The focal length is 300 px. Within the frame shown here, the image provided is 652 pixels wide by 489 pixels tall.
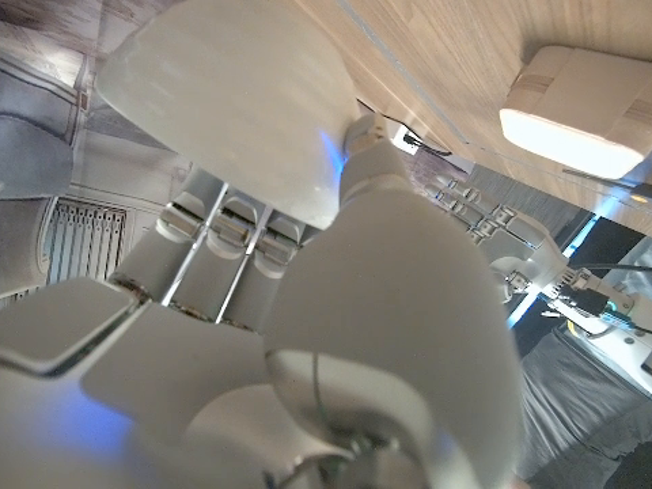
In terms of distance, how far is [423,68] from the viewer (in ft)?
1.417

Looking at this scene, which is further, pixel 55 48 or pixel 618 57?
pixel 55 48

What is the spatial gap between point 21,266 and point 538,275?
75.4cm

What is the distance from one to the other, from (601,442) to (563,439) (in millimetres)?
94

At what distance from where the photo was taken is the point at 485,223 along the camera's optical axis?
476 millimetres

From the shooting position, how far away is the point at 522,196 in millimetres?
1849

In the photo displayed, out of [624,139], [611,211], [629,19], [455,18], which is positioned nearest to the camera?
[629,19]

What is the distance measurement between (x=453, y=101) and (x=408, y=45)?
0.148 m

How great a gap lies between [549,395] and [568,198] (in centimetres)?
79.5

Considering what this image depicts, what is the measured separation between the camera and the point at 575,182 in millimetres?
605

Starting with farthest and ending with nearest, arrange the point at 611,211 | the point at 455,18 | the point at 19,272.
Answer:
the point at 611,211
the point at 19,272
the point at 455,18

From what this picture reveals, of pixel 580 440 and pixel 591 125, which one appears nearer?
pixel 591 125

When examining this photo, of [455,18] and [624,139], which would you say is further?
[455,18]

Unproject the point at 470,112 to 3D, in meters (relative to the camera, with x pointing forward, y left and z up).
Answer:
(0.506, -0.216, 0.187)

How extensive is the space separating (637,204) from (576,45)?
0.422 m

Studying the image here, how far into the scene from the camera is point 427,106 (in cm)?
59.7

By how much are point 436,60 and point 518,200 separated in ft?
5.695

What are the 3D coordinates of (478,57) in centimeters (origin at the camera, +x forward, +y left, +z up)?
(33.5, -15.0, 17.3)

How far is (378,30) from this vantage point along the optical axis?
1.251ft

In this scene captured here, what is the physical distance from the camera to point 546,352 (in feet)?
4.226

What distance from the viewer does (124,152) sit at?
457mm

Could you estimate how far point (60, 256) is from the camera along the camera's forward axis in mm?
424

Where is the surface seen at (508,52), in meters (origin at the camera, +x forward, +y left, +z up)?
(0.301, -0.159, 0.158)
